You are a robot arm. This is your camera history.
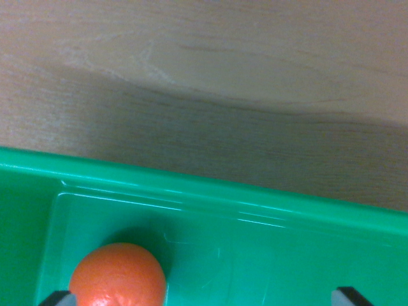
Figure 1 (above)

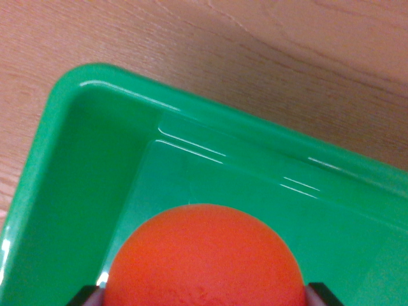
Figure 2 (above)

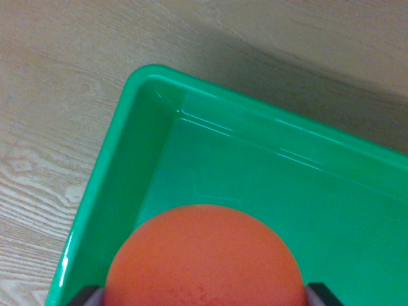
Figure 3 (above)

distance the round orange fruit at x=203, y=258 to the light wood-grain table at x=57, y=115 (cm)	39
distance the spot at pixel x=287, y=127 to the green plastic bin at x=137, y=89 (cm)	13
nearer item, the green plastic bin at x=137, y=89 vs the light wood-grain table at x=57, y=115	green plastic bin
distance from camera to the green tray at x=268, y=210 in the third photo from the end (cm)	23
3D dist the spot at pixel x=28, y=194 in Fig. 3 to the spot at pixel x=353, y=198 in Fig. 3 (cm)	38
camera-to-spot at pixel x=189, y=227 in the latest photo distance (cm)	13
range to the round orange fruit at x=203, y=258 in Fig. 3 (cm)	12
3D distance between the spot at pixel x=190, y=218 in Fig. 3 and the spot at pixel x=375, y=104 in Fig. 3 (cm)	37
